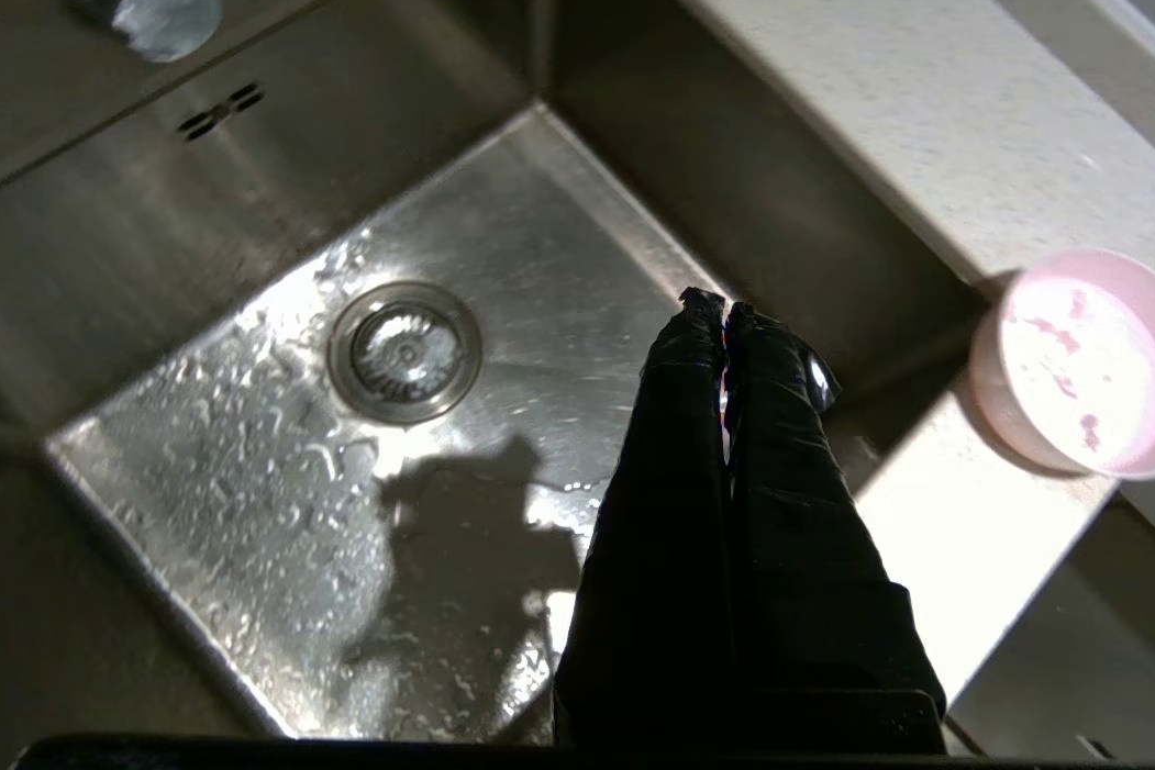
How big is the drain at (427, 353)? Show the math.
Physical size ≈ 11.1 cm
Edges: (330, 353), (480, 353)
Size in pixels = 480 - 330 = 150 px
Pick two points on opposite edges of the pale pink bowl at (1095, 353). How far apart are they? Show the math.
Physical size ≈ 11.6 cm
Edges: (1081, 470), (1108, 251)
Size in pixels = √((1108 - 1081)² + (470 - 251)²) = 221 px
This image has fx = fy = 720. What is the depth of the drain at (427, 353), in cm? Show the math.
Depth = focal length × physical size / size in pixels = 720 × 11.1 / 150 = 53.3 cm
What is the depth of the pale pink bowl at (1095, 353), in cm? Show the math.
Depth = focal length × physical size / size in pixels = 720 × 11.6 / 221 = 37.8 cm
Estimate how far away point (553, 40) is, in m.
0.518
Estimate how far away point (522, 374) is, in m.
0.565
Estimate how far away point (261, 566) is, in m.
0.492
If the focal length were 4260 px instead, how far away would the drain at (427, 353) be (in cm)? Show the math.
Depth = focal length × physical size / size in pixels = 4260 × 11.1 / 150 = 315.2 cm
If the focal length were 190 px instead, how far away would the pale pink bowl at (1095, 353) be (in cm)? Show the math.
Depth = focal length × physical size / size in pixels = 190 × 11.6 / 221 = 10.0 cm
